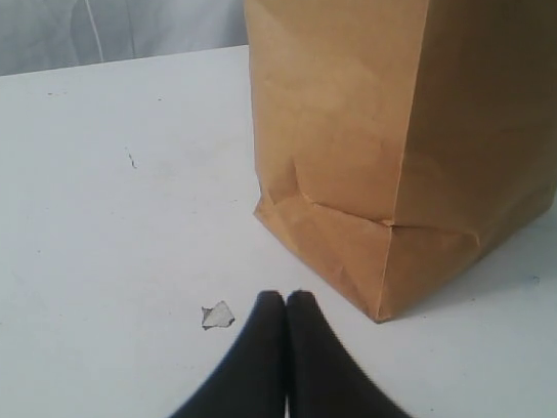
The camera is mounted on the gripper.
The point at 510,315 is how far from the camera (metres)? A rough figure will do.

0.33 metres

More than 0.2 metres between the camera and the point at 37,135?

Yep

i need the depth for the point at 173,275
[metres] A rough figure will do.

0.34 metres

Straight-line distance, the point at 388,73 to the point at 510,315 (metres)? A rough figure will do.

0.18 metres

